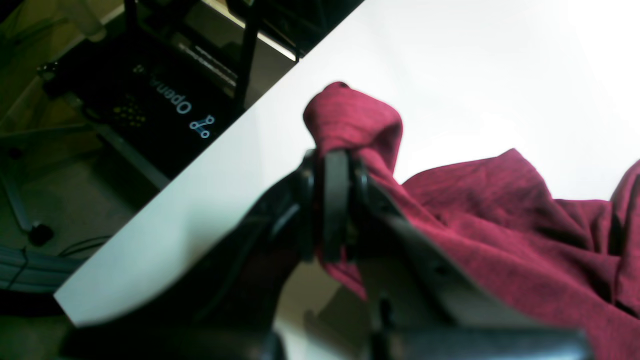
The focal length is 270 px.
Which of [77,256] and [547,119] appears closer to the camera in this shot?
[547,119]

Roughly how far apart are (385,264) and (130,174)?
1227 millimetres

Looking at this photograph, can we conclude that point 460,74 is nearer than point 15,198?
Yes

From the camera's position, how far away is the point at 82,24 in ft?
2.594

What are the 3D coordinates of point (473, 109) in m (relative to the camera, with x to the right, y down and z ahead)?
(0.129, -0.064, 0.235)

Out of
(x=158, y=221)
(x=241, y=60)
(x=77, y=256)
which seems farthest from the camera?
(x=77, y=256)

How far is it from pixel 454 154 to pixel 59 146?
4.830ft

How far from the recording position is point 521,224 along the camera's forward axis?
185mm

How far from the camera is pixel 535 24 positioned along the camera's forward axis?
27.2 centimetres

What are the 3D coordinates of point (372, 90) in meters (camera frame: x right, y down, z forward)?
(0.042, -0.083, 0.244)

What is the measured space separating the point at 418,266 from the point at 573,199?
0.708 feet

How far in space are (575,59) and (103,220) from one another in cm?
128.1

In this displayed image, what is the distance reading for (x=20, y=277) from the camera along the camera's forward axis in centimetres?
39.9

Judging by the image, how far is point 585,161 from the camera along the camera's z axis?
0.215 meters

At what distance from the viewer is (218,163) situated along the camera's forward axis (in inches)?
8.70

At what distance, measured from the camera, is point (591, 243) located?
7.23 inches

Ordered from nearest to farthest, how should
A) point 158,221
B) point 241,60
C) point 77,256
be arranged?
point 158,221, point 241,60, point 77,256

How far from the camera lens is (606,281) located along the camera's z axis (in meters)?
0.163

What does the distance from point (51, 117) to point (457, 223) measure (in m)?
1.571

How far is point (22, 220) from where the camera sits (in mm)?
910

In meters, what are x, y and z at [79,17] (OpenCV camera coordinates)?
(-0.719, -0.485, 0.776)

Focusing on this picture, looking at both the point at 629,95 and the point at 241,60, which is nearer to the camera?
the point at 629,95

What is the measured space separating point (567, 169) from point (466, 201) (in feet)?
0.332
